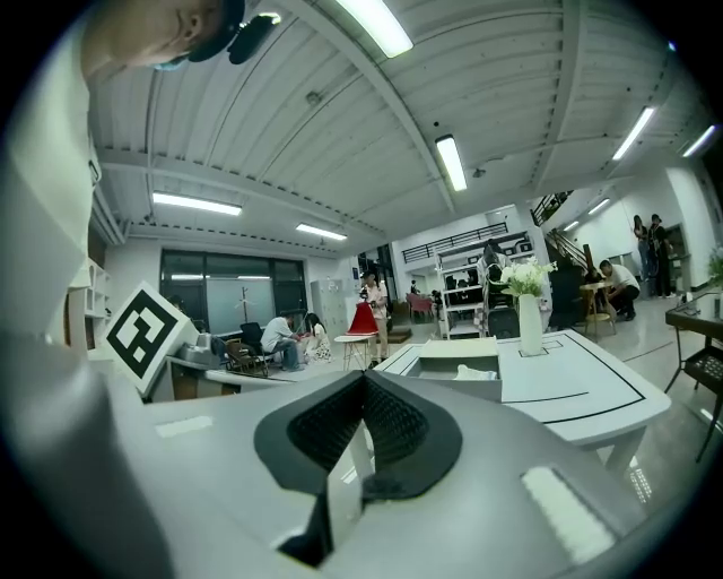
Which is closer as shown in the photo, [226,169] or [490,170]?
[226,169]

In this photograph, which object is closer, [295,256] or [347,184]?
[347,184]

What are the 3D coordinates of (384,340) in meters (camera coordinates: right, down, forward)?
(0.383, 0.943, 2.884)

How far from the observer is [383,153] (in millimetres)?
1861

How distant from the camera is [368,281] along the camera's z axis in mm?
2835

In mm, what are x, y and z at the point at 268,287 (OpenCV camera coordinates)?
(-2455, 24, 4111)

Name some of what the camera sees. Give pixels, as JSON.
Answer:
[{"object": "box", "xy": [458, 366]}]

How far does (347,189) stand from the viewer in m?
2.54

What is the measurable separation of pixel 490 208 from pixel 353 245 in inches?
144.73

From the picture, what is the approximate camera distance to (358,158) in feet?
6.29

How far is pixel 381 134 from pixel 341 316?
169.25 inches

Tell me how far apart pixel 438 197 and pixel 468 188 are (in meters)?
0.60

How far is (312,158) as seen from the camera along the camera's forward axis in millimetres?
1792

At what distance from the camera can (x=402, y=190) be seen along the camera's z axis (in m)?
2.75

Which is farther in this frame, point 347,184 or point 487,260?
point 347,184

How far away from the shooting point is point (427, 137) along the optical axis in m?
1.62

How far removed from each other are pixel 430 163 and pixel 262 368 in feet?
14.35

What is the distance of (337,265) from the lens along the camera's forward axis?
5.49 m
